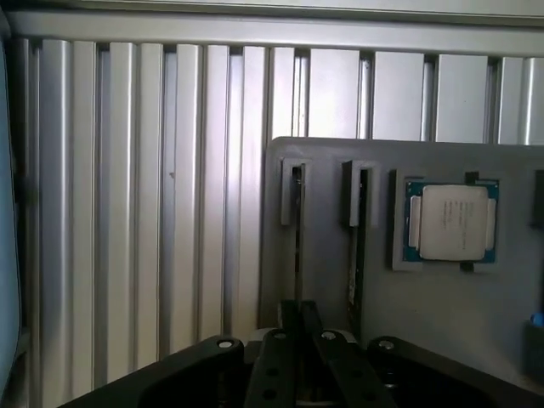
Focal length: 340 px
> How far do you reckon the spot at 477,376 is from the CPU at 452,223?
119 mm
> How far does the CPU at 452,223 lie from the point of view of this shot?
186 mm
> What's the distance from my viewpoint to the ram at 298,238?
197 mm
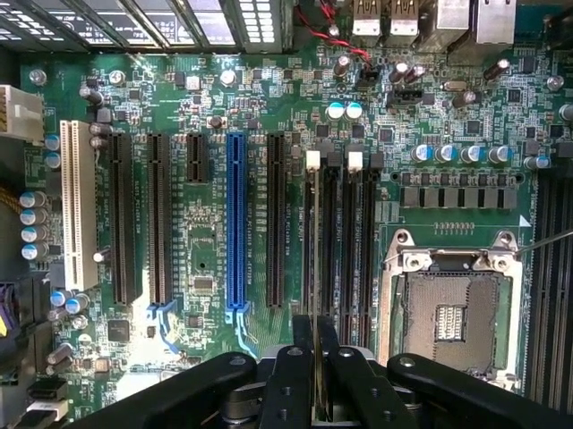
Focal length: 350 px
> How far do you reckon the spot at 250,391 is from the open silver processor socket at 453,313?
139 mm
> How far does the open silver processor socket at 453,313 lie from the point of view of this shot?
190 mm
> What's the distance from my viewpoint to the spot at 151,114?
186 mm
